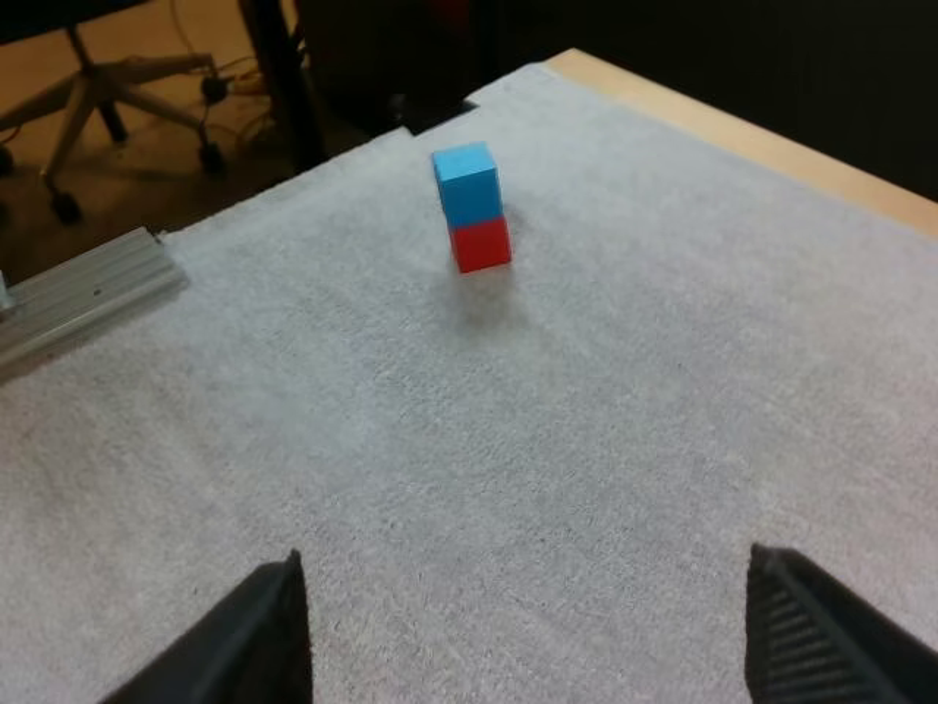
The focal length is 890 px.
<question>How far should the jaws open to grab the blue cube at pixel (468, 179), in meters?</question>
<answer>0.039m</answer>
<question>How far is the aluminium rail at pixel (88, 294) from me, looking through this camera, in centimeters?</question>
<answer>66.7cm</answer>
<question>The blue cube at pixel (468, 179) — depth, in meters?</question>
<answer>0.595m</answer>
